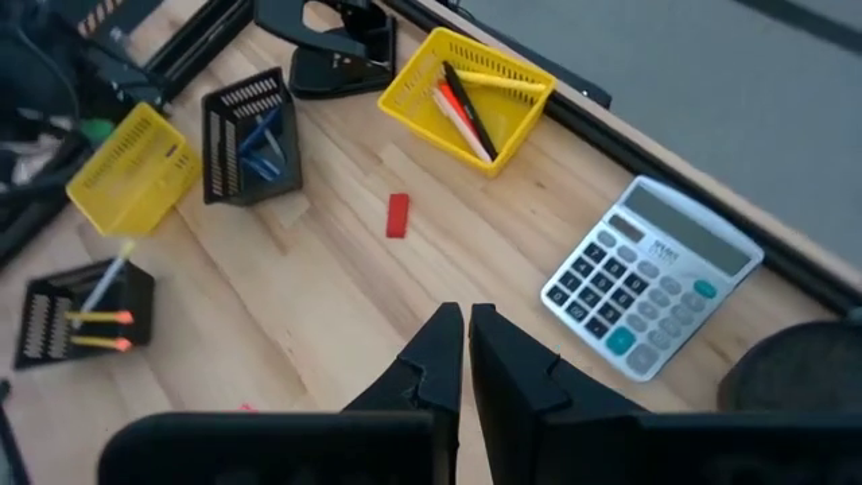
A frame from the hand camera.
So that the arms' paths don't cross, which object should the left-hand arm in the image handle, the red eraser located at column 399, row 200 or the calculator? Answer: The red eraser.
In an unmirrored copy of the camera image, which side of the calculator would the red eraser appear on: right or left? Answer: Left.
